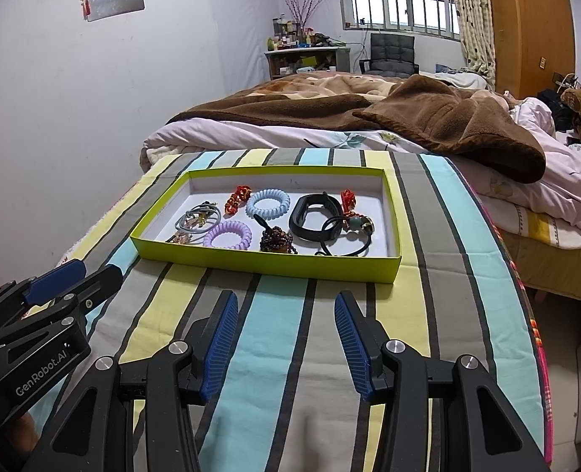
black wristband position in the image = (313, 214)
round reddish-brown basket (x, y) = No round reddish-brown basket in view.
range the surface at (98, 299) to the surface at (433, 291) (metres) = 0.253
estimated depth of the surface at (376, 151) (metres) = 0.412
